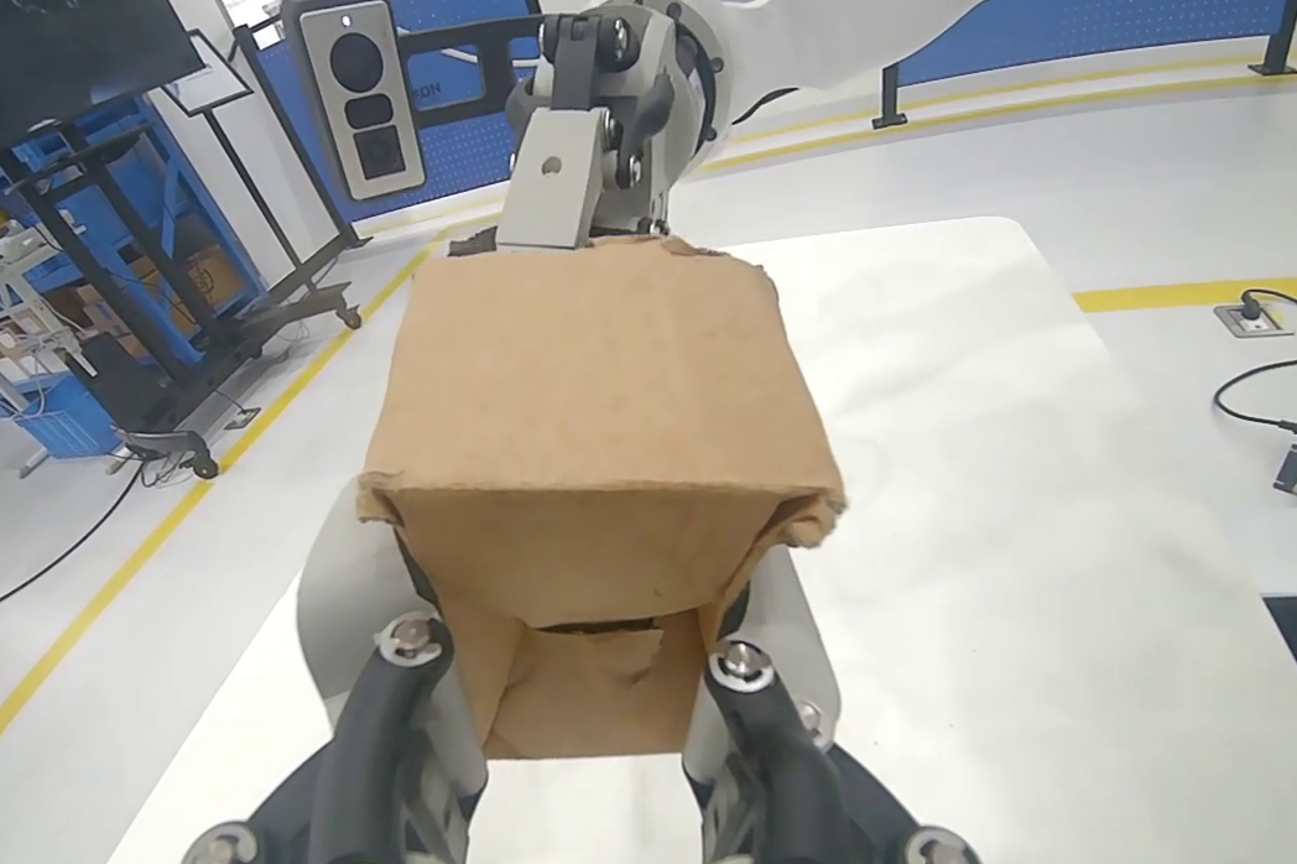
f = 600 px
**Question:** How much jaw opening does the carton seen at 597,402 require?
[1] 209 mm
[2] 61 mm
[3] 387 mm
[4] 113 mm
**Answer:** [2] 61 mm

